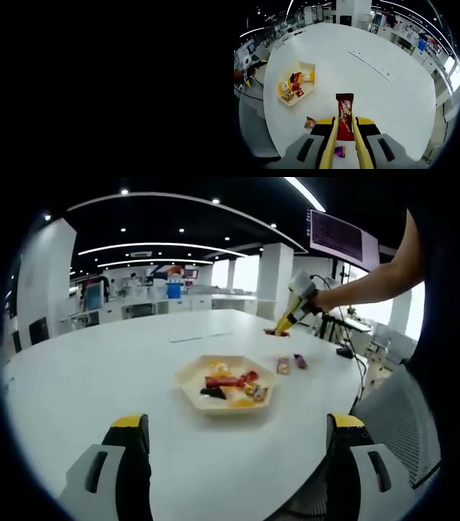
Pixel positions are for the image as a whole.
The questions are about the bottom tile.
The distance from the camera to the tray at (188, 386) is 31 centimetres.
Depth comparison of point (140, 303) and the red bar at (272, 332): the farther is point (140, 303).
Of the two, point (183, 230) and point (162, 248), the farther is point (162, 248).
